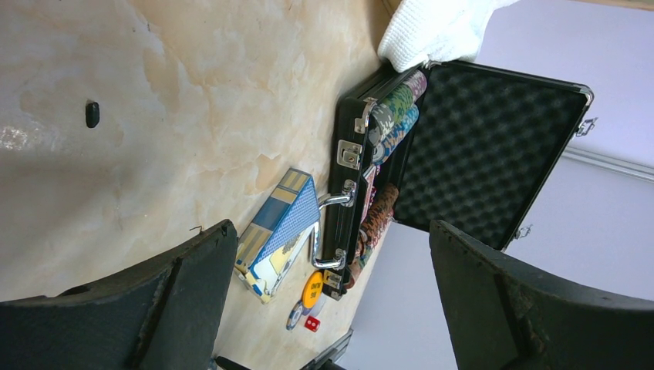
The depth of the spot at pixel [288, 29] is 0.208 meters.
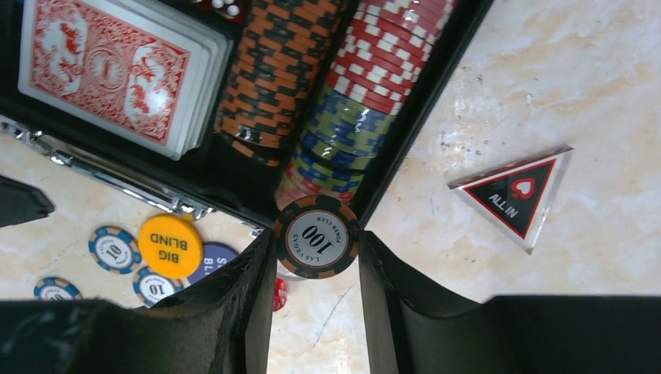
The depth of the spot at pixel [210, 280] is 0.089 meters.
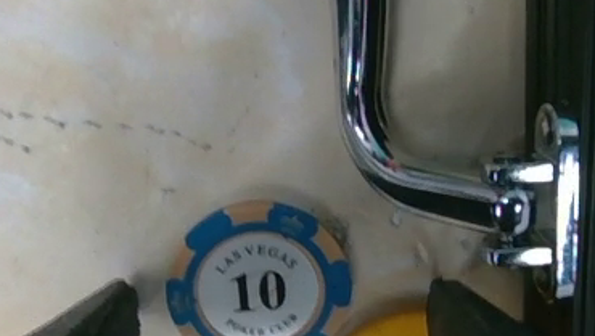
The depth of the spot at pixel [172, 169] is 0.144 meters.
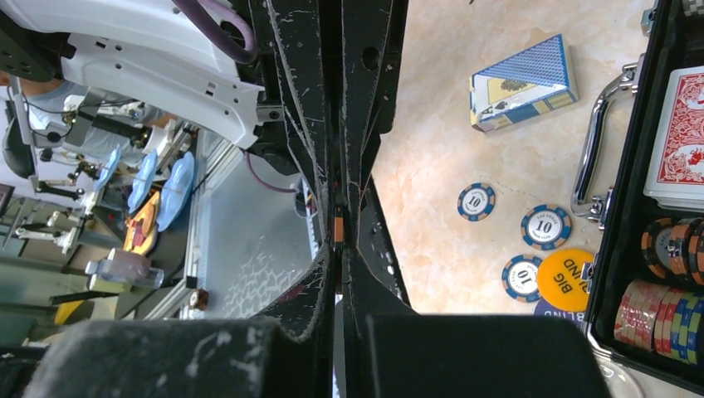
The depth of the spot at pixel [347, 186] is 0.149 meters.
